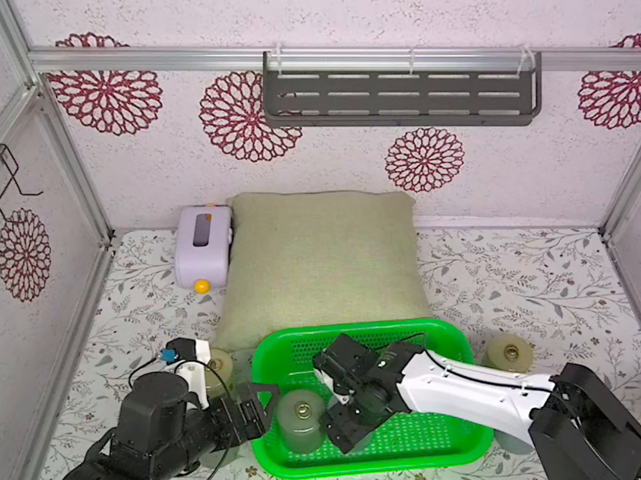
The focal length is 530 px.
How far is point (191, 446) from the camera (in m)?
0.607
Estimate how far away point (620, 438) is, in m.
0.519
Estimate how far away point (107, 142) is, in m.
1.096
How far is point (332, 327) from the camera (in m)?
0.966
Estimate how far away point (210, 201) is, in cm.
121.1
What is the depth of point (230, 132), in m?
1.096
